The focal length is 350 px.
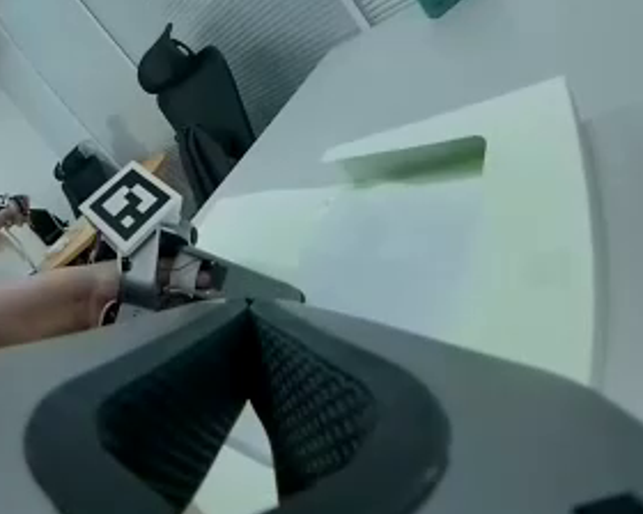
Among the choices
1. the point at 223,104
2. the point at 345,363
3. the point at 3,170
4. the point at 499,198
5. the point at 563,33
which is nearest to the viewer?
the point at 345,363

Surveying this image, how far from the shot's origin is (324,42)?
990mm

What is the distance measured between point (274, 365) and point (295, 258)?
28.5 centimetres

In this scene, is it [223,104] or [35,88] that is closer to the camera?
[223,104]

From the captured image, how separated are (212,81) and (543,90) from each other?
3.323 feet

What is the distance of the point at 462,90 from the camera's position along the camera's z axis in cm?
39.5

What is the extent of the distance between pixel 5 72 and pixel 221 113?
285.0 cm

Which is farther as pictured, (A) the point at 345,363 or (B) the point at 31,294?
(B) the point at 31,294

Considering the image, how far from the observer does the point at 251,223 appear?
0.498 meters

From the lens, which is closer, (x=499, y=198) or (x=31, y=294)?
(x=499, y=198)

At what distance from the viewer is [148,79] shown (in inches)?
42.32

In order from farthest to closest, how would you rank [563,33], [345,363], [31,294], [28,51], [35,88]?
[35,88] > [28,51] > [563,33] > [31,294] > [345,363]

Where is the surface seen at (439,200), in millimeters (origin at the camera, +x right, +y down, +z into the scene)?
(106, -46, 310)

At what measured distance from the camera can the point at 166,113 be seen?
1.198 metres

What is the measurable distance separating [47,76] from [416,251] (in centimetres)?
281.0

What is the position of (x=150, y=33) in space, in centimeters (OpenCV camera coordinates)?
(-75.6, -96.2, 118.7)

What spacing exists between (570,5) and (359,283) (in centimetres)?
44.6

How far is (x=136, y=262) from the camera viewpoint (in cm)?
23.9

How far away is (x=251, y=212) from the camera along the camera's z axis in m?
0.522

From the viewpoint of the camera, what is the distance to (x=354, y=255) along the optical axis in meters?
0.337

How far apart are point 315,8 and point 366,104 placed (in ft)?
2.042

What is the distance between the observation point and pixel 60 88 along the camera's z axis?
1822 millimetres

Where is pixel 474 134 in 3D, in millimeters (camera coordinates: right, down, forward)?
(116, -84, 242)
